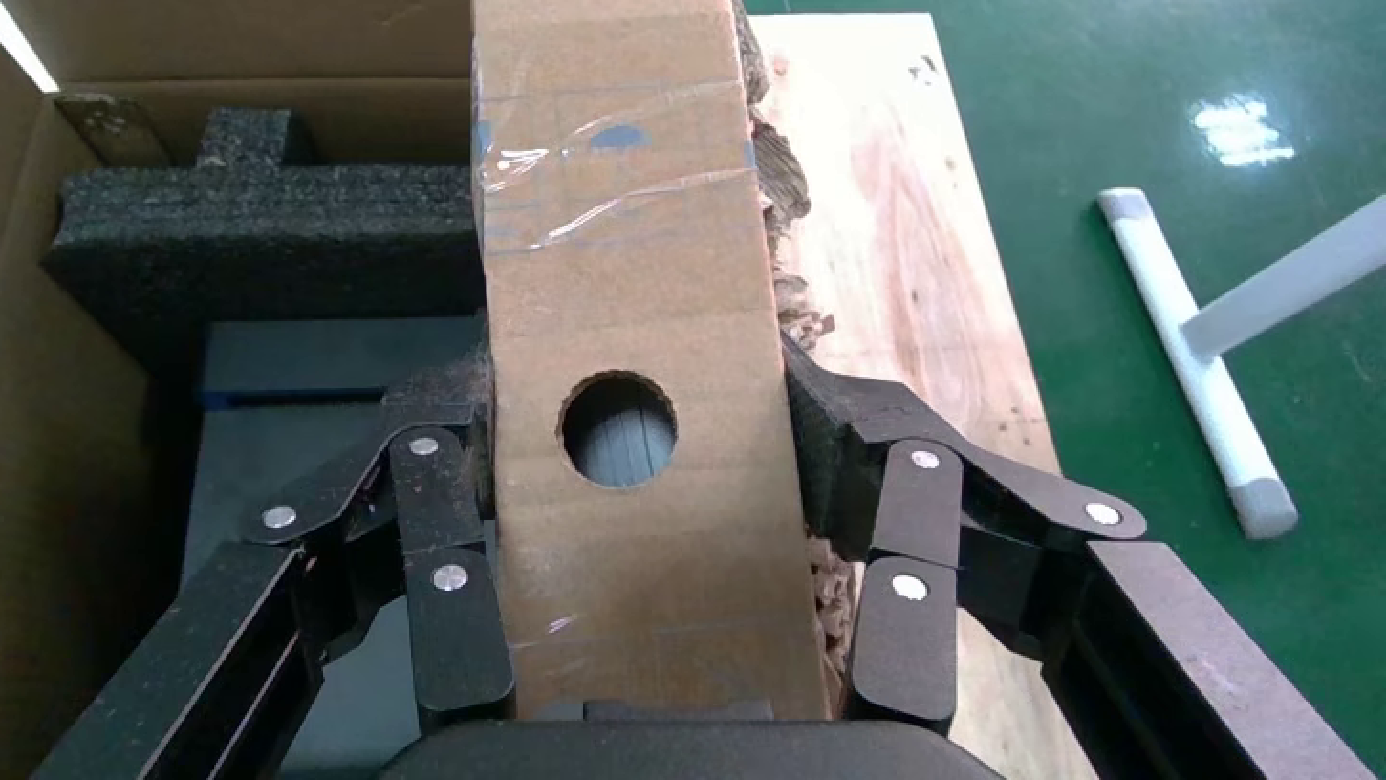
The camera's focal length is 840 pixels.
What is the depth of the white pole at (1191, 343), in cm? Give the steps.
True size ≈ 52.3 cm
Edge pixels: (1124, 189), (1276, 535)
Size in the image = √((1276 − 1124)² + (535 − 189)²) = 378 px
Depth = focal length × true size ÷ size in the image = 840 × 52.3 ÷ 378 = 116.2 cm
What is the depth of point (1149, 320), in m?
1.22
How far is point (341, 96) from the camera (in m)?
0.43
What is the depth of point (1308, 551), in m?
1.08
